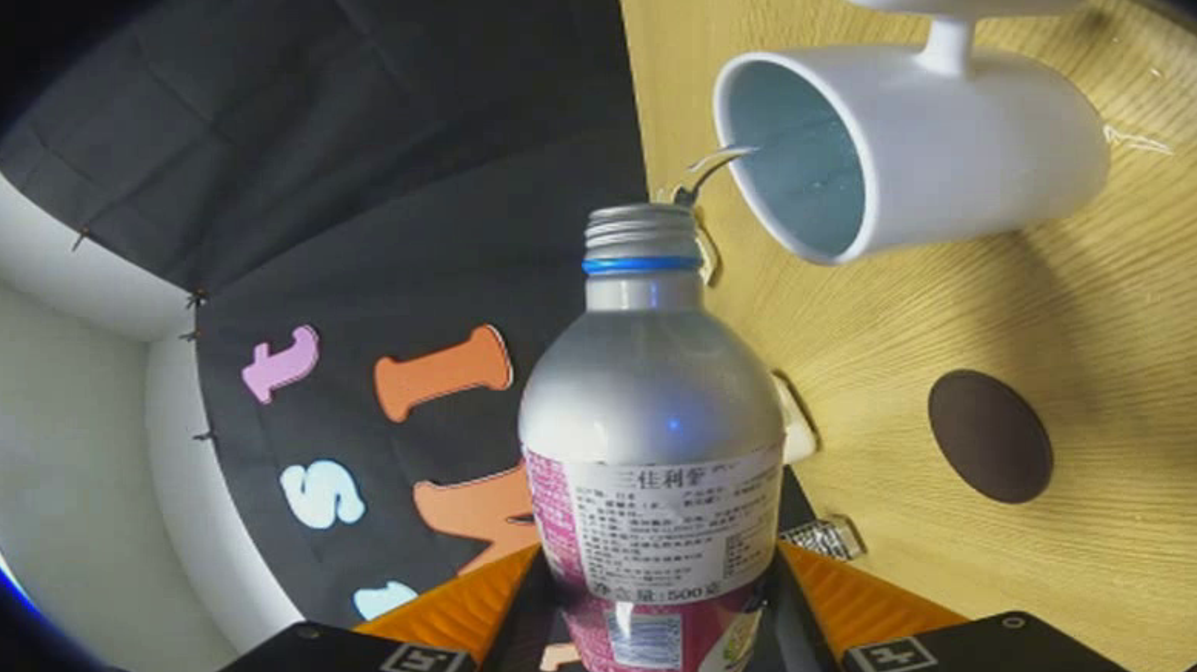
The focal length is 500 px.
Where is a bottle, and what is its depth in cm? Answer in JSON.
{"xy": [654, 432], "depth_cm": 9.9}
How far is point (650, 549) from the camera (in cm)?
10.5
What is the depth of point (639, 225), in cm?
10.7
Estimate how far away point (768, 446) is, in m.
0.109
